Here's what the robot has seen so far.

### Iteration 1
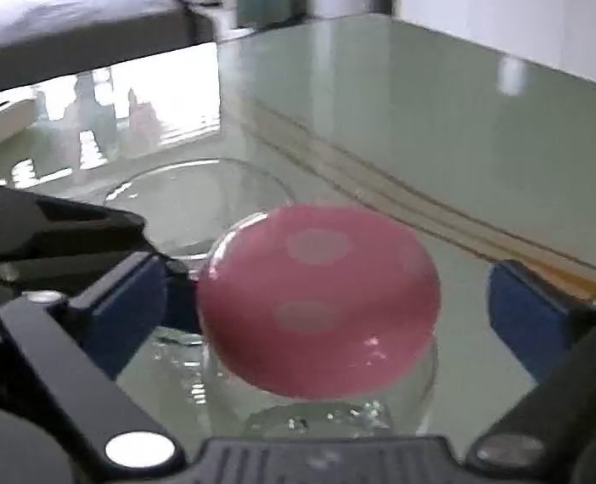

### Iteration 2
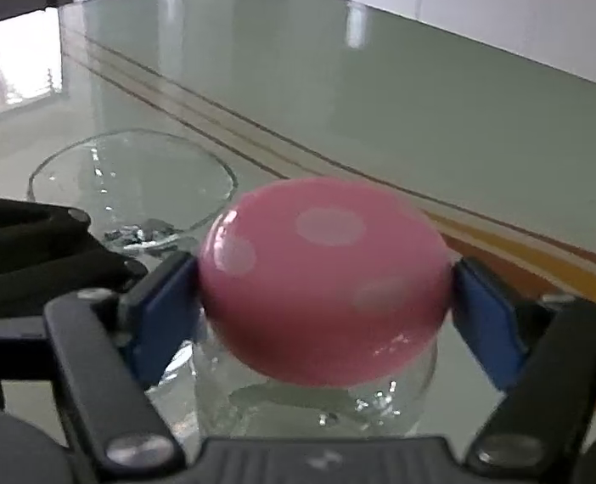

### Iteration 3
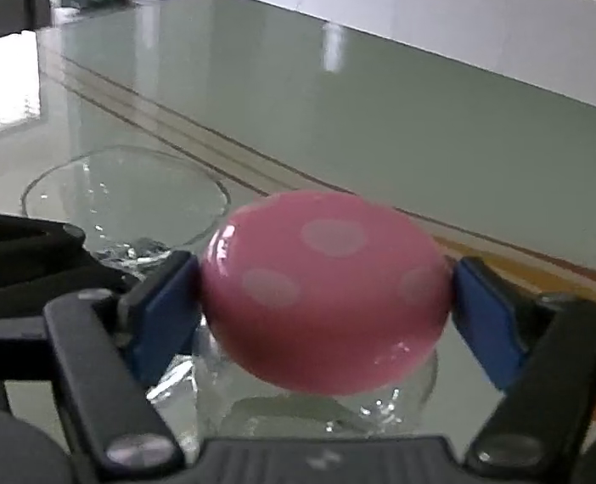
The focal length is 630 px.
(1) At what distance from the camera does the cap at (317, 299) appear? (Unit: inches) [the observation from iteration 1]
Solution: around 6.2in
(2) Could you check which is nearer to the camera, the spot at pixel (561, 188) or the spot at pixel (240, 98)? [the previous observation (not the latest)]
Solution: the spot at pixel (561, 188)
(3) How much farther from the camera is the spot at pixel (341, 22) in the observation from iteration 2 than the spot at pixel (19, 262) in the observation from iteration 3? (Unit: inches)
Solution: 20.7in
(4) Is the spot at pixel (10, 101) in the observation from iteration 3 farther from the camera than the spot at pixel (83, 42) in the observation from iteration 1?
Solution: no
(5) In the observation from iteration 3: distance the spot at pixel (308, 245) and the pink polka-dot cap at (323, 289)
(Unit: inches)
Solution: around 0.5in
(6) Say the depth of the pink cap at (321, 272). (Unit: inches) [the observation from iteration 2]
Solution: around 5.0in
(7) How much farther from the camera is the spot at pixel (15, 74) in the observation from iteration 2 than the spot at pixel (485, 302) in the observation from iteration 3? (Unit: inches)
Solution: 17.1in
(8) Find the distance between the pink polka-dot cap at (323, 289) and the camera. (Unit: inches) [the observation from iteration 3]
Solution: around 5.0in
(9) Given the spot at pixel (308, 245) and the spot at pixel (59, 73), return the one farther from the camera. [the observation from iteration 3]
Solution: the spot at pixel (59, 73)
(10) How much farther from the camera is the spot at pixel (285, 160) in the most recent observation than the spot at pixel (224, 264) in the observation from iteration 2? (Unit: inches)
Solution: 14.3in
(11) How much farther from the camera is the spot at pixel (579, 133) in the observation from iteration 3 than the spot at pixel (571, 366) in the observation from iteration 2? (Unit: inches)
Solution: 19.3in
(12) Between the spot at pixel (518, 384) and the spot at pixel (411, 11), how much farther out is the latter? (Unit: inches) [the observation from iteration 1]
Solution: around 74.7in
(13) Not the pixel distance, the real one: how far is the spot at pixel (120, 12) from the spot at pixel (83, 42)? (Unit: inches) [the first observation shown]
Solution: around 4.0in
